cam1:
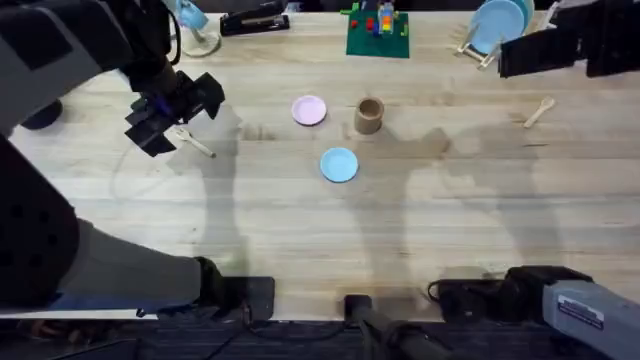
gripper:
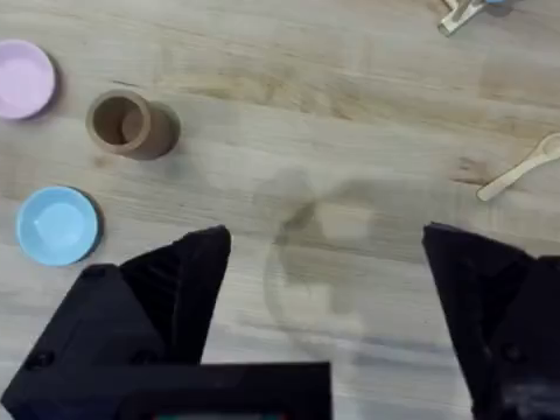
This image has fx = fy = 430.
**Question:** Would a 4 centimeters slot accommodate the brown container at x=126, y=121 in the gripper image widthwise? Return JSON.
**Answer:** {"result": false}

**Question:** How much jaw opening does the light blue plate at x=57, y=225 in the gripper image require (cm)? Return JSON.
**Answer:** {"result_cm": 8.5}

